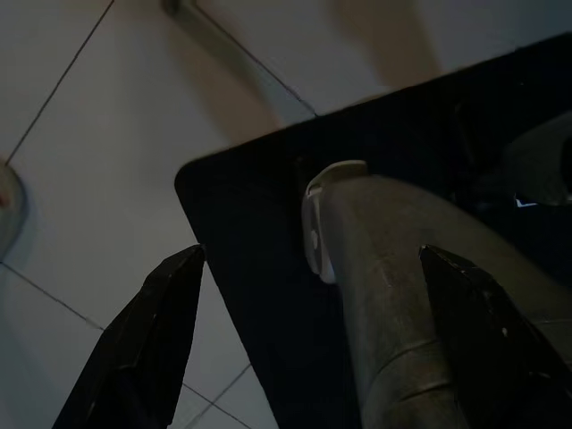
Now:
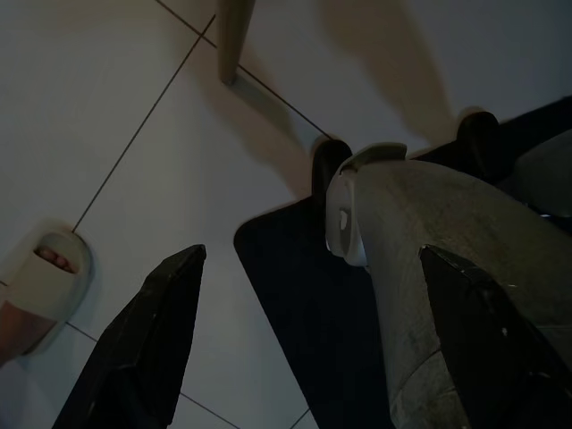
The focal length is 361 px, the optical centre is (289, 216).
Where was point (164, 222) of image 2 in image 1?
[102, 161]
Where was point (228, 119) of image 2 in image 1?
[170, 54]
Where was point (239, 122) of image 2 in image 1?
[181, 58]
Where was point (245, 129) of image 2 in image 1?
[188, 65]
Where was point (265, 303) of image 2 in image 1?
[206, 251]
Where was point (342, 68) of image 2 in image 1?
[291, 5]
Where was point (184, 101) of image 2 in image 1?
[125, 33]
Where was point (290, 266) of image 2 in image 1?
[233, 213]
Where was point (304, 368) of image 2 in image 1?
[246, 322]
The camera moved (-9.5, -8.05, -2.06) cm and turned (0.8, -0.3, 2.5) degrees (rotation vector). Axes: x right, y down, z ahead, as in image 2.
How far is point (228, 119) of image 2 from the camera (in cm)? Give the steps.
Same point in image 1: (170, 54)
Lens distortion: small
Without the rotation = (170, 54) rotated by (-0.8, 0.3, -2.5) degrees = (166, 66)
Disparity in x = 166 − 228 = -62 px
Pixels from centre = 166 − 289 = -123 px
Depth = (focal length × move right − pixels from centre × move ahead) / disparity = (361 × (-9.5) − (-123) × (-2.06)) / (-62) = (-3429.5 − 253.38) / (-62) = -3682.88 / (-62) = 59.4 cm
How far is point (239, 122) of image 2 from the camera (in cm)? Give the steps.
Same point in image 1: (181, 58)
Lens distortion: small
Without the rotation = (181, 58) rotated by (-0.8, 0.3, -2.5) degrees = (177, 69)
Disparity in x = 177 − 239 = -62 px
Pixels from centre = 177 − 289 = -112 px
Depth = (focal length × move right − pixels from centre × move ahead) / disparity = (361 × (-9.5) − (-112) × (-2.06)) / (-62) = (-3429.5 − 230.72) / (-62) = -3660.22 / (-62) = 59.0 cm
